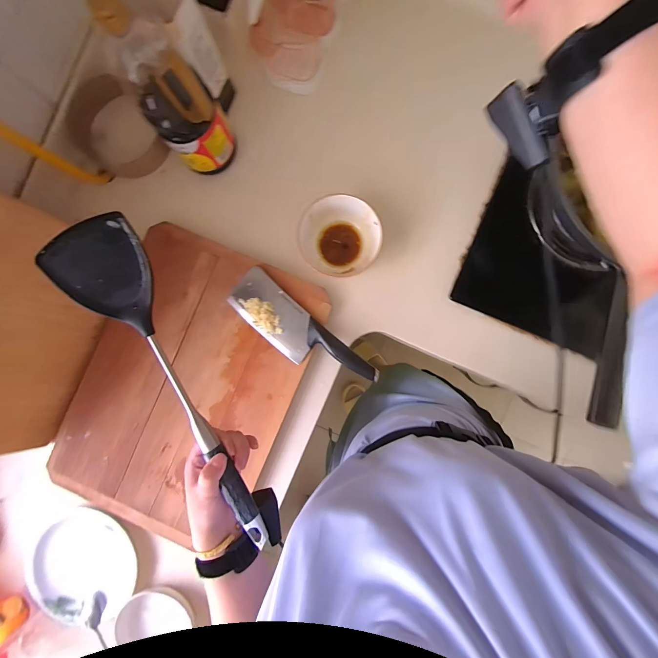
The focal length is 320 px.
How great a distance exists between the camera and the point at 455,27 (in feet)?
1.974

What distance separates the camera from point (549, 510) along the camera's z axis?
0.201 meters

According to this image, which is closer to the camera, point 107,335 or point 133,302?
point 133,302

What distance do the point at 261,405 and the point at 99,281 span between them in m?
0.295

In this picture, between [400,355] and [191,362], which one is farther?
[400,355]

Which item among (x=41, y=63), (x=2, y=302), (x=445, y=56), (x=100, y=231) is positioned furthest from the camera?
(x=445, y=56)

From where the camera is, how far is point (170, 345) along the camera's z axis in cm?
53.5

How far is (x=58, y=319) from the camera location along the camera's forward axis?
1.733ft

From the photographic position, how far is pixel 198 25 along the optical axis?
1.432 ft

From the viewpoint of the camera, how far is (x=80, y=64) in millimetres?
542

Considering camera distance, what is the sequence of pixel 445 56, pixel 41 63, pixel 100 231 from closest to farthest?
pixel 100 231 < pixel 41 63 < pixel 445 56

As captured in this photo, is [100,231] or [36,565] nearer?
[100,231]

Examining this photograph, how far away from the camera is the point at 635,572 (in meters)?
0.151

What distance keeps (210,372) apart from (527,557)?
0.478 m

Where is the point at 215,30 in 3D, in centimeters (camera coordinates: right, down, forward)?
(-19.2, -50.2, 53.7)

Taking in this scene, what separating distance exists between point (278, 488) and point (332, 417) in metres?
0.887

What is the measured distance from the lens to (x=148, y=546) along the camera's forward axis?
541 mm

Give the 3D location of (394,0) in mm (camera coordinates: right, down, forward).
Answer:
(118, -594, 576)

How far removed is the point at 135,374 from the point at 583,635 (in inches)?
23.52

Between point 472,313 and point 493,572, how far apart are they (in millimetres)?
441

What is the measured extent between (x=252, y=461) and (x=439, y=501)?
1.171 feet

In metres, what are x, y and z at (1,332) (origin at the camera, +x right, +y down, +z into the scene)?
(-0.419, 0.004, 0.407)

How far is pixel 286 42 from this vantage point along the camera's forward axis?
0.536m
